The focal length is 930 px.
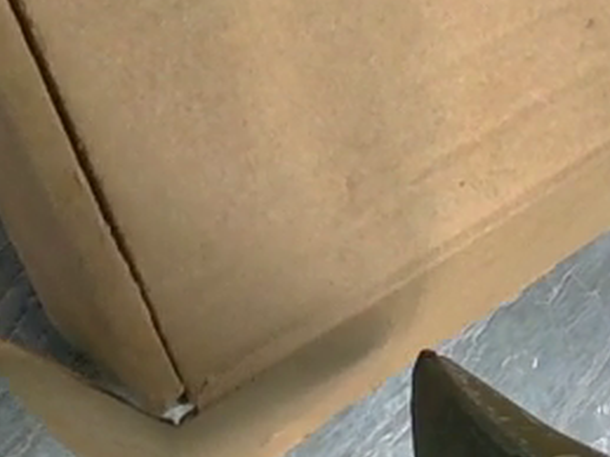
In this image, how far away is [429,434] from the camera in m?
0.14

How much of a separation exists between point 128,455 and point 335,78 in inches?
2.61

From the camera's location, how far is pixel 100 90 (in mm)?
105

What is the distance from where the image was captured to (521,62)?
0.459 ft

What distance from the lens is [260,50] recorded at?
0.12 metres

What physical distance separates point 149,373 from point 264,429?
2.7 cm

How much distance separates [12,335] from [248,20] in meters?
0.08

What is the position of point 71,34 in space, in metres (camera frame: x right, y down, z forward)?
(-0.026, -0.022, 0.102)

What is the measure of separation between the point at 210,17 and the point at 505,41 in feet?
0.16

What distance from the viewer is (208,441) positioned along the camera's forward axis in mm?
129

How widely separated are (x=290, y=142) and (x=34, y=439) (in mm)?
81

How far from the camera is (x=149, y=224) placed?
11.1 cm

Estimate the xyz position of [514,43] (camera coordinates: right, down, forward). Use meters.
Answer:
(0.030, -0.027, 0.139)

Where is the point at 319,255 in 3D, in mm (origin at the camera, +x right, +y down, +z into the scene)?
(2, 4, 126)

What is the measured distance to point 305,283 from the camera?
0.12 m

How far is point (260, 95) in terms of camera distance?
0.12 meters

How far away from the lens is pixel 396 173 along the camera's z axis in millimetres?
131
